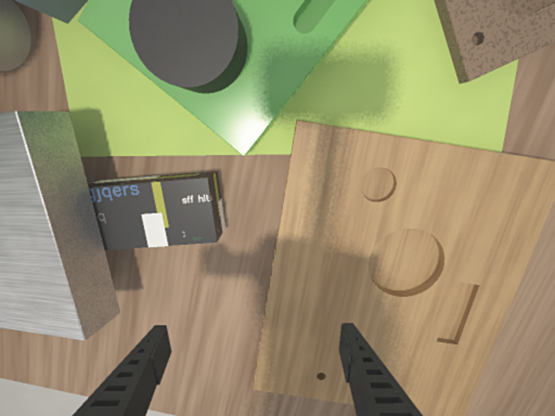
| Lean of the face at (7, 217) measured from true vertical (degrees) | 76 |
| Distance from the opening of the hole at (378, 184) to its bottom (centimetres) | 0.6 |
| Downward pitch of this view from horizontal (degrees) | 74 |
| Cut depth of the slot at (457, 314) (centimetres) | 0.5 |
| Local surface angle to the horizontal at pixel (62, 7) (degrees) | 90 |
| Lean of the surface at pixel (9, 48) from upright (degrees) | 7 |
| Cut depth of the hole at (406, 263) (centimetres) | 0.9 |
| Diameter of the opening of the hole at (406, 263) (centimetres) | 5.2 |
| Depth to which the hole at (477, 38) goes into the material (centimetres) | 0.6 |
